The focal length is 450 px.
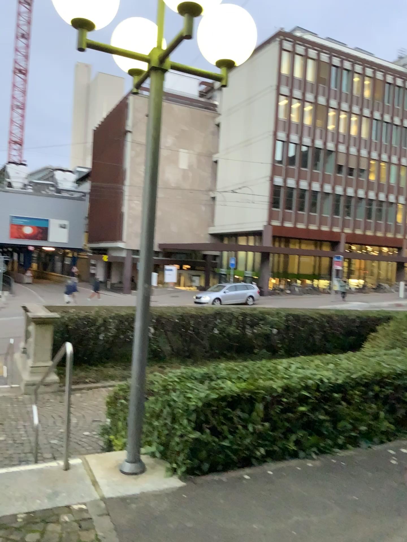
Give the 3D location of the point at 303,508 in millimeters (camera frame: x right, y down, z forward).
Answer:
(712, 1726, 3199)

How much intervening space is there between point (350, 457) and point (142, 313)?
2.37 metres

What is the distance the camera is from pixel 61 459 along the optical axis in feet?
12.0

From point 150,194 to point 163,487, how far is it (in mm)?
2202

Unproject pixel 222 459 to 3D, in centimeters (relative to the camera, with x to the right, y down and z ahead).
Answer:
(16, 157, 363)

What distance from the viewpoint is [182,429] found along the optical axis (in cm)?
371

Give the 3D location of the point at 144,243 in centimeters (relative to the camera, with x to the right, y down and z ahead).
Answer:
(-44, -16, 342)

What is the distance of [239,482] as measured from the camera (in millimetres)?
3494

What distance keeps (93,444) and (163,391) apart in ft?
2.48

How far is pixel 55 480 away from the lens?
330 centimetres

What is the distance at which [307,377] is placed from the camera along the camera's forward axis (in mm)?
4344

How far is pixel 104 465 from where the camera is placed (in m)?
3.58

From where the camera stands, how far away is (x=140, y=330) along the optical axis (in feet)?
11.4

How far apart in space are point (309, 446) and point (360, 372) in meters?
0.96

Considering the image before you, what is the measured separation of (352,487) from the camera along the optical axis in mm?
3590

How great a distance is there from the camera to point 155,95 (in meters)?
3.56
